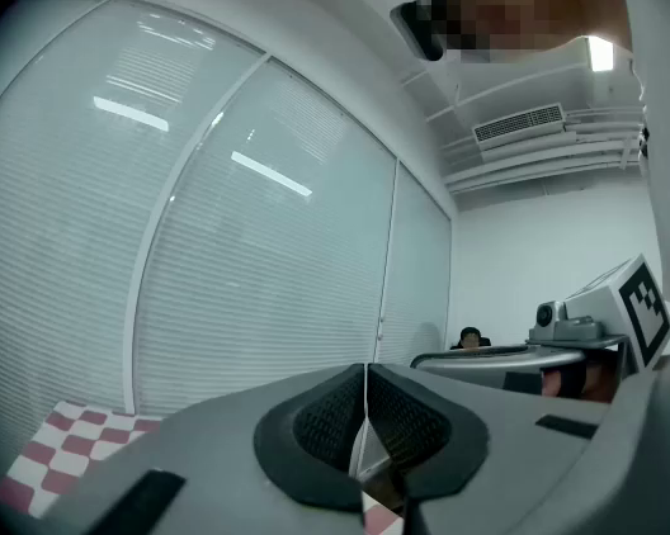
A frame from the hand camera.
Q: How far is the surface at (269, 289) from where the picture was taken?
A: 28.0 inches
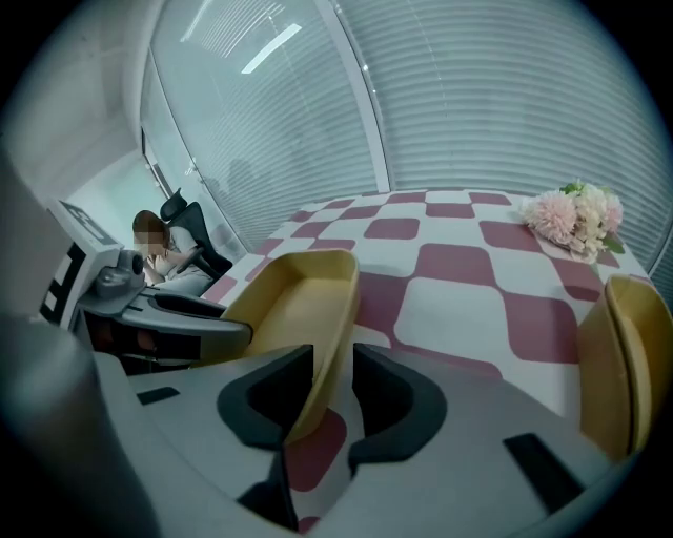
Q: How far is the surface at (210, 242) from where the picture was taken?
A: 40.1 inches
